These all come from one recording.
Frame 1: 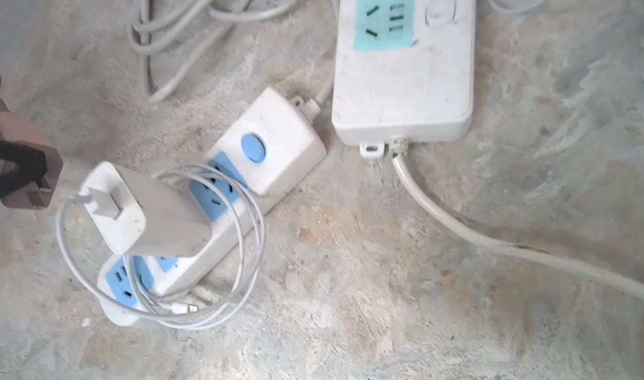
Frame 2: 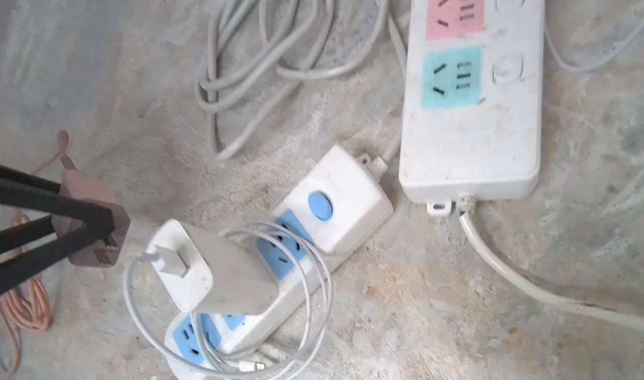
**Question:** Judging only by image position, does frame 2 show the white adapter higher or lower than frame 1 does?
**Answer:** lower

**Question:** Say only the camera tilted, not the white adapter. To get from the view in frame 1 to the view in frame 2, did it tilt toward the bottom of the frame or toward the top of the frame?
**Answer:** toward the top of the frame

